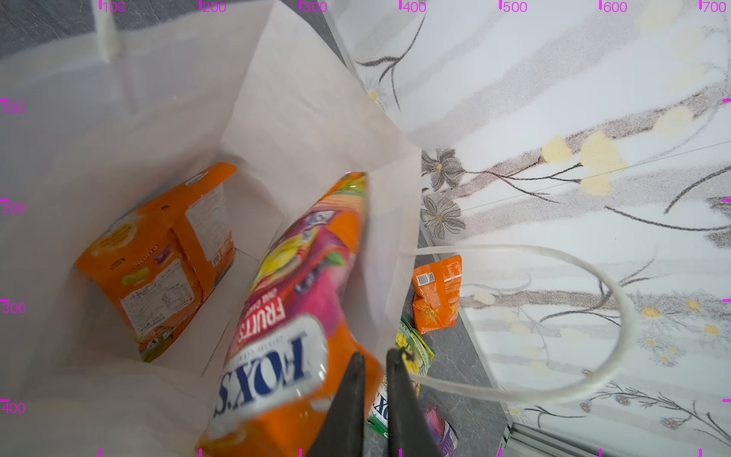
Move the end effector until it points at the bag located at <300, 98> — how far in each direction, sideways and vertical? 4.4 cm to the left and 8.1 cm up
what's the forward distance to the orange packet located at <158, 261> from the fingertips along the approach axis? 9.8 cm
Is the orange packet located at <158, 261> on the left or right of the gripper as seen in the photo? left
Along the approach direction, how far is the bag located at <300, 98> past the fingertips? 10.5 cm
